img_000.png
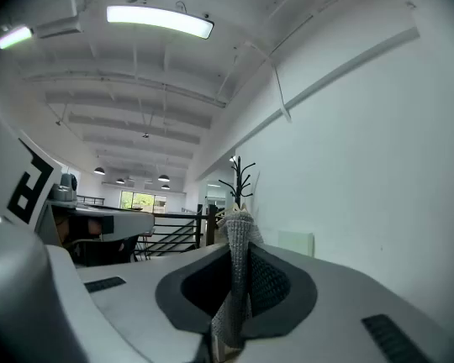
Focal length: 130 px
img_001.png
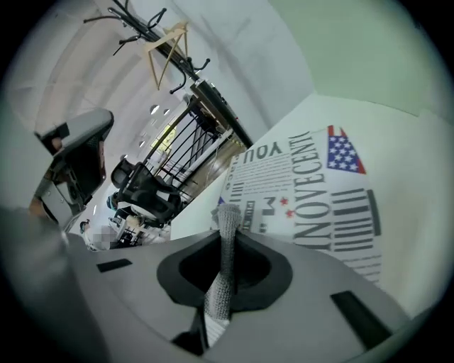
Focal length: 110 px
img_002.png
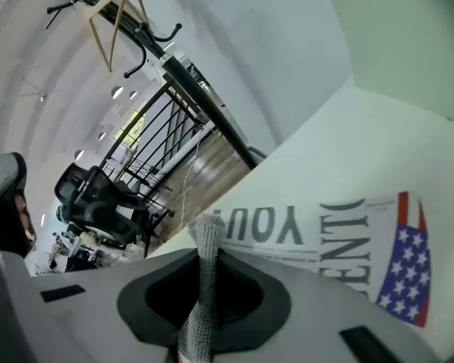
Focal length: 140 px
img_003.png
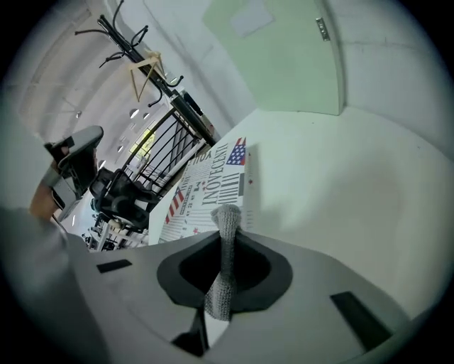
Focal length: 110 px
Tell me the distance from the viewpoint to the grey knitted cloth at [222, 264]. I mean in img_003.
0.086 meters
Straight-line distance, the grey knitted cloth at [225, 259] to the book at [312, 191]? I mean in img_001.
0.100 meters
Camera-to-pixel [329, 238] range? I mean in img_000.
0.589 meters
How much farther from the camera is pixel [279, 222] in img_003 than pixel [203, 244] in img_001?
0.047 meters
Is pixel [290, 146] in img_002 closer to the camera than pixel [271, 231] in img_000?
Yes
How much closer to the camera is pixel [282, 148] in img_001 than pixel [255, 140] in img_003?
0.105 meters
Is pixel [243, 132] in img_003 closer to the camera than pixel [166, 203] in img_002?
Yes
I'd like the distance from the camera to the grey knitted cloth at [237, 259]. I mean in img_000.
0.091 meters
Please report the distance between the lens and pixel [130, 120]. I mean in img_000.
3.499 meters
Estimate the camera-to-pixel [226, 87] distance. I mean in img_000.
2.281 meters
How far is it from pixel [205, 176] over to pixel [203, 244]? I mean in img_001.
2.025 meters
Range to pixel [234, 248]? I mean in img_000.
0.094 meters
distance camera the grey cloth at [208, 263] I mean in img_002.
0.089 meters
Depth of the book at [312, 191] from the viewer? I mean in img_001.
0.082 meters
